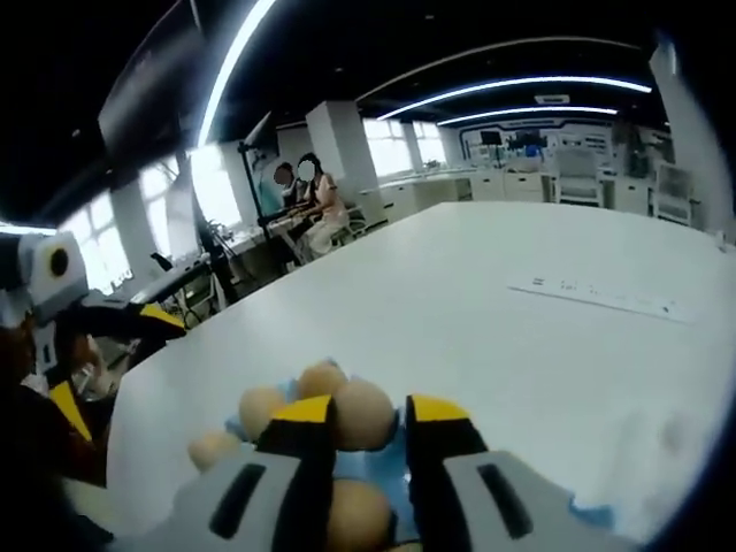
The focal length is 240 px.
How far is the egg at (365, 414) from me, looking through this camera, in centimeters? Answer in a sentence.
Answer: In camera coordinates, the egg at (365, 414) has a depth of 11.7 cm.
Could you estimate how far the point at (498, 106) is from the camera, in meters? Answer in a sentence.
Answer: The range from the camera to the point at (498, 106) is 4.118 m.
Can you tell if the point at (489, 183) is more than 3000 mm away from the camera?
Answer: No
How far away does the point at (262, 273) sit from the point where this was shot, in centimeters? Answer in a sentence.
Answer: The distance between the lens and the point at (262, 273) is 201.0 cm.
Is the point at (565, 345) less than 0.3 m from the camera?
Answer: Yes
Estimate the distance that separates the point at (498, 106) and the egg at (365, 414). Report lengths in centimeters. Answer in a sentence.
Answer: A straight line from the point at (498, 106) to the egg at (365, 414) would be 677.6 cm long.
